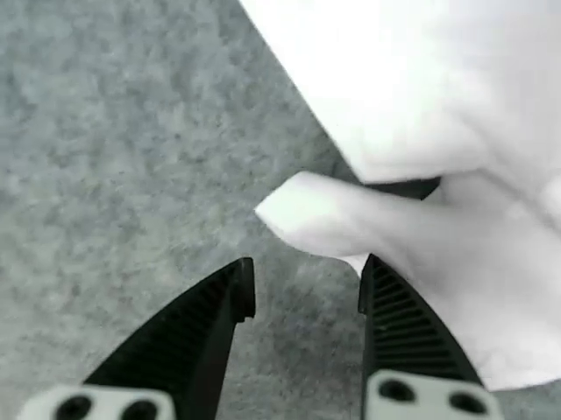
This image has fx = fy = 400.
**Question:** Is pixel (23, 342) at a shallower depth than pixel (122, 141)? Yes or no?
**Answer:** No.

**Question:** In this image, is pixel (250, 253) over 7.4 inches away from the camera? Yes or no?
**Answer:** No.

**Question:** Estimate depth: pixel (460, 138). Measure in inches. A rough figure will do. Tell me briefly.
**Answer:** From the viewpoint of this photo, pixel (460, 138) is 5 inches away.

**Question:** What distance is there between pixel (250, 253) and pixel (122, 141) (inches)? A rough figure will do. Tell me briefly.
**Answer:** A string stretched from pixel (250, 253) to pixel (122, 141) would measure 2 inches.

